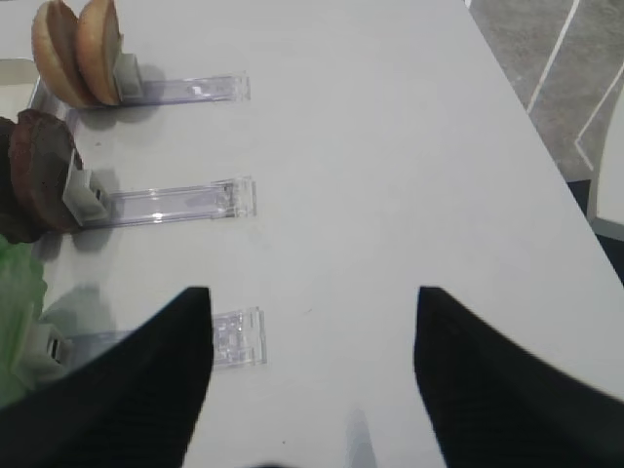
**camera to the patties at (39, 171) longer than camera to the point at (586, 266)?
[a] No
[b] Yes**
[a]

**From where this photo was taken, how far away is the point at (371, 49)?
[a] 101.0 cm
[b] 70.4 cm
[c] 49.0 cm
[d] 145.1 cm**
[c]

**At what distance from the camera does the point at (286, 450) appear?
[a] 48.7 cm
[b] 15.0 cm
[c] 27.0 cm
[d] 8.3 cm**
[c]

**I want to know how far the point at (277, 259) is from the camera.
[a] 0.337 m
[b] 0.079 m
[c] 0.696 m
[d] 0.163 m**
[a]

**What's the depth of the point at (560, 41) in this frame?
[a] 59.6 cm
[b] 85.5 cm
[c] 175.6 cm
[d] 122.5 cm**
[c]

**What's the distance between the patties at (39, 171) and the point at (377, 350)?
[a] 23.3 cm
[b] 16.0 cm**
[a]

